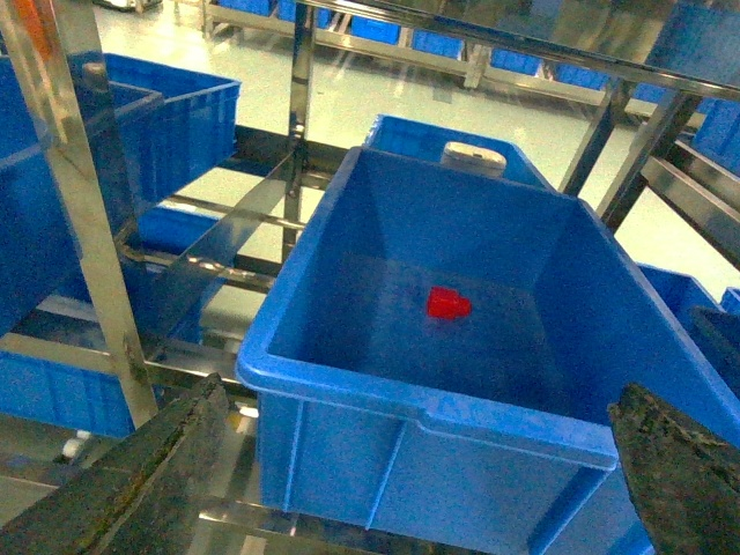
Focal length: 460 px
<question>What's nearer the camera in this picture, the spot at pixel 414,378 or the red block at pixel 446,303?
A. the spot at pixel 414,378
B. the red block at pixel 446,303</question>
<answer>A.</answer>
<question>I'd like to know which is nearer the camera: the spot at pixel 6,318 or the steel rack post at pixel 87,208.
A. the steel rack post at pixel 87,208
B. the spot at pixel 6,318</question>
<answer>A.</answer>
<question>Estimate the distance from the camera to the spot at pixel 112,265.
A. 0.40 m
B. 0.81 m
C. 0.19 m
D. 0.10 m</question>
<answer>A.</answer>
